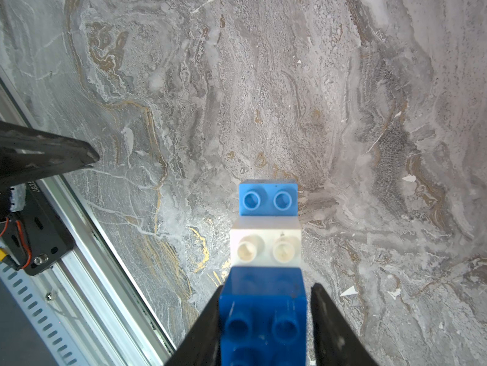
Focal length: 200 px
The Euclidean distance from the gripper fingertips to the dark blue brick seen at x=263, y=316 is 21 mm.
